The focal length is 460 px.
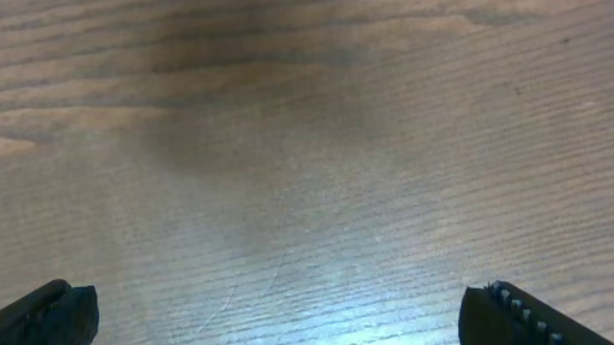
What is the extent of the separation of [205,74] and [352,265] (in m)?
0.127

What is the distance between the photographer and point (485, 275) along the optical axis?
0.807 ft

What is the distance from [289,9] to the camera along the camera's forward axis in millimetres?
244

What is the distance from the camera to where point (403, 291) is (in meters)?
0.243

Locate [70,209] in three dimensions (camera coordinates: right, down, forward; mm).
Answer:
(-125, 20, 235)

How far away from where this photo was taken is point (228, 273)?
239mm

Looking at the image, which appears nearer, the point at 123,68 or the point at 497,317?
the point at 497,317

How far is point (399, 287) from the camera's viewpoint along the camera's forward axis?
0.798 ft

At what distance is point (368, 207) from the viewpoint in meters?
0.244

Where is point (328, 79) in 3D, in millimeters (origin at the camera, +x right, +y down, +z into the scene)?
(11, -50, 244)

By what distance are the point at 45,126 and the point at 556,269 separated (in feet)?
0.915

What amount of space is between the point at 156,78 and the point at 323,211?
0.372 ft

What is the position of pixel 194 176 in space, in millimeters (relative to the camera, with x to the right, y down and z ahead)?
(-59, 2, 239)

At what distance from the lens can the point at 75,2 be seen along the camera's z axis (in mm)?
238

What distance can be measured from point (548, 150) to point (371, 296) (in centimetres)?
12.1

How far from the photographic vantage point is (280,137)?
242mm

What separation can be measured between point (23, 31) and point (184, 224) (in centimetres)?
13.7

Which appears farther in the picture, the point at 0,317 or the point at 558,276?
the point at 558,276

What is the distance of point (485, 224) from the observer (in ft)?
0.809

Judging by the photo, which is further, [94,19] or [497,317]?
[94,19]

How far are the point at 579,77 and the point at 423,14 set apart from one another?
0.295ft
